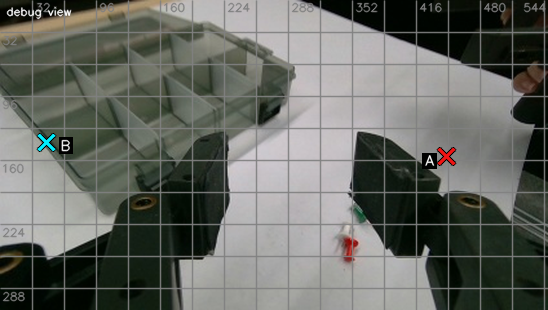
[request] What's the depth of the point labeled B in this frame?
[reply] 7 in
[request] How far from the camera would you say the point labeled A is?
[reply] 10 in
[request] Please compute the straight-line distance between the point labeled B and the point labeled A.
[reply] 13 in
